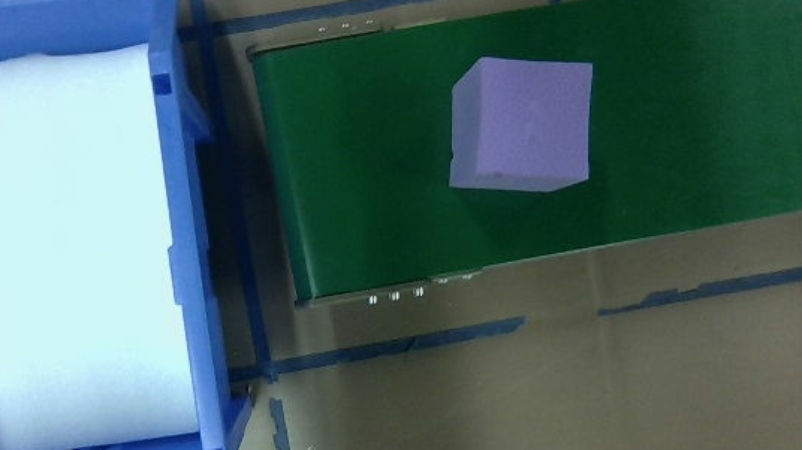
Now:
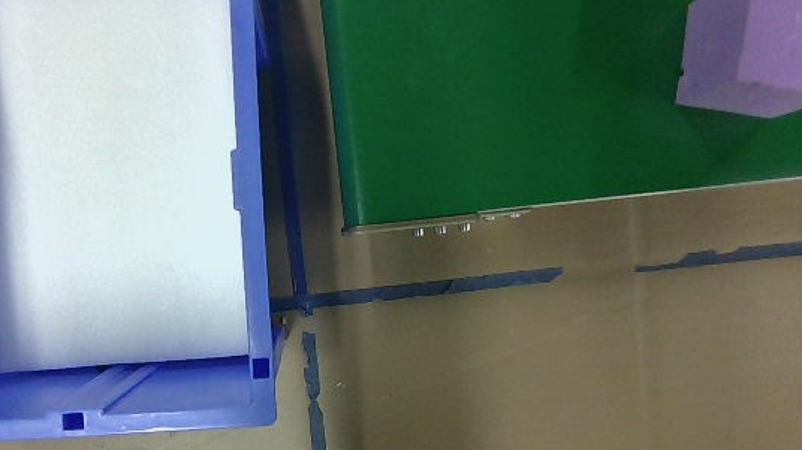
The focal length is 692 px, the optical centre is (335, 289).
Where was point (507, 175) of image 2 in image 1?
[455, 238]
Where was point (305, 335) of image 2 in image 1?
[272, 401]
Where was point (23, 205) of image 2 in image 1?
out of view
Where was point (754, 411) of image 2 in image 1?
[729, 446]
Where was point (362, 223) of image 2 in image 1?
[315, 296]
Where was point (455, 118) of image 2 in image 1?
[398, 186]
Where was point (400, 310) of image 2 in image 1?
[364, 370]
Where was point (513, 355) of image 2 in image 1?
[482, 406]
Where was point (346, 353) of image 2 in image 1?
[314, 417]
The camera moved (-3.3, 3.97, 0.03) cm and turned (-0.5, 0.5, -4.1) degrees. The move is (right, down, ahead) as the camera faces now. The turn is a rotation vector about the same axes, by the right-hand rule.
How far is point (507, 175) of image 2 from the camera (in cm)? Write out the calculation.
Same point in image 1: (455, 238)
Lens distortion: small
Corrected for the turn = (455, 238) rotated by (0.5, -0.5, 4.1) degrees = (452, 241)
Shift in y = 241 - 175 = 66 px
Pixels from centre = 241 - 289 = -48 px
Depth = (focal length * move down - pixels from centre * move ahead) / shift = (692 * 3.97 - (-48) * 0.03) / 66 = (2747.24 - (-1.44)) / 66 = 2748.68 / 66 = 41.6 cm
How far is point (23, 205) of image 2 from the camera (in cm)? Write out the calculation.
Same point in image 1: out of view, so can't triangulate
Depth by eye ≈ 44.4 cm
